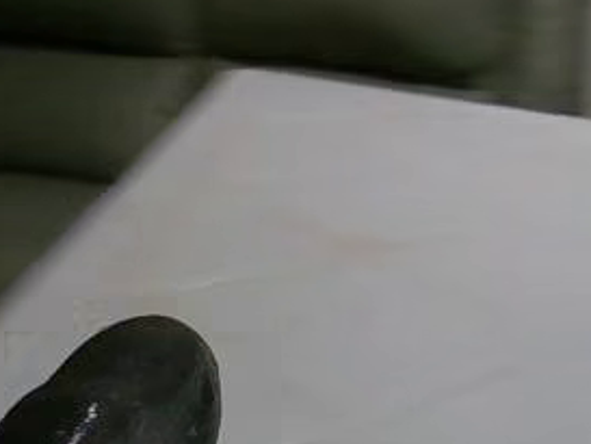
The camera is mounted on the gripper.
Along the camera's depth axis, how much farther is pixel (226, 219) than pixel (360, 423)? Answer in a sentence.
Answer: Measured from the camera, pixel (226, 219) sits behind pixel (360, 423) by 16.8 cm.
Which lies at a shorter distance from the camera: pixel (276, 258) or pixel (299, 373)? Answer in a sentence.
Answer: Out of pixel (276, 258) and pixel (299, 373), closest to the camera is pixel (299, 373).
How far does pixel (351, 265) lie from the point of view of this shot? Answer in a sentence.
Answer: Looking through the camera, pixel (351, 265) is about 40.7 cm away.
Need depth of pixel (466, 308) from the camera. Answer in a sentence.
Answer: The depth of pixel (466, 308) is 37.0 cm.
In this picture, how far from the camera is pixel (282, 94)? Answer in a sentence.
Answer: The range from the camera to pixel (282, 94) is 75.2 cm.
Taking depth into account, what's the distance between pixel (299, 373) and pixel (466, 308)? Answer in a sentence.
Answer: The actual distance between pixel (299, 373) and pixel (466, 308) is close to 9.7 cm.
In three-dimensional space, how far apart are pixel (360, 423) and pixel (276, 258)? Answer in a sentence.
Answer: Measured point to point, pixel (360, 423) and pixel (276, 258) are 13.7 cm apart.
